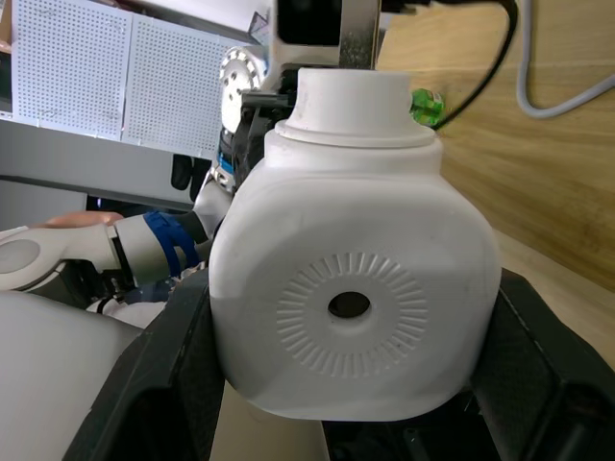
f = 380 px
Check whether the width of the white rounded plastic heater at (356,268) is under 0.072 m.
A) No
B) Yes
B) Yes
